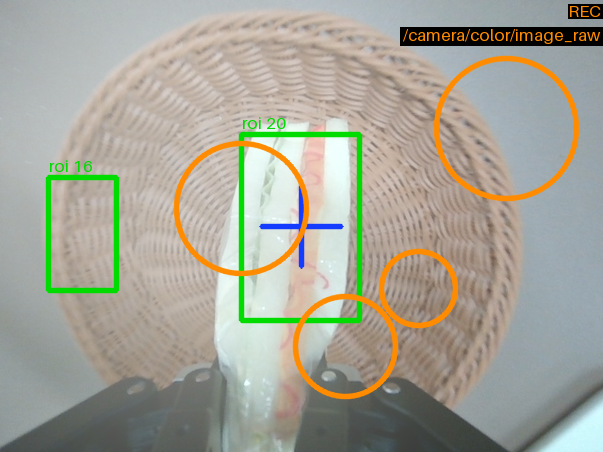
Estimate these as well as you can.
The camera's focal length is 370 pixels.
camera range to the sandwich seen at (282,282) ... 138 mm
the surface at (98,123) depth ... 211 mm
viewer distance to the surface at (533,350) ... 282 mm
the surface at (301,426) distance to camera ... 88 mm
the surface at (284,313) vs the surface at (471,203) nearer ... the surface at (284,313)
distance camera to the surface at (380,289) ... 258 mm
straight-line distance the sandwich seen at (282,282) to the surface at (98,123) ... 156 mm
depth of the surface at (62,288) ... 238 mm
